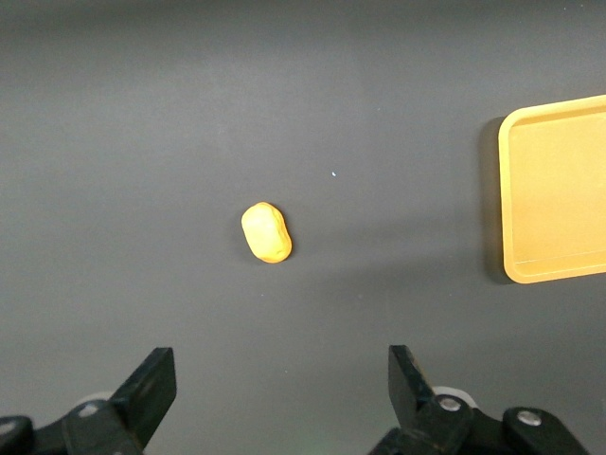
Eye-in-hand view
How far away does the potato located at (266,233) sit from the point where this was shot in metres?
~0.526 m

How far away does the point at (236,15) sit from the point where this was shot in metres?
~0.513 m

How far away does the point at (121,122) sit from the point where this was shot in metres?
~0.541 m

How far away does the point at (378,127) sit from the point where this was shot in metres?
~0.542 m

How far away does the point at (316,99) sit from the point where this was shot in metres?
~0.534 m

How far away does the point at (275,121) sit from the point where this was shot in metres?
~0.541 m

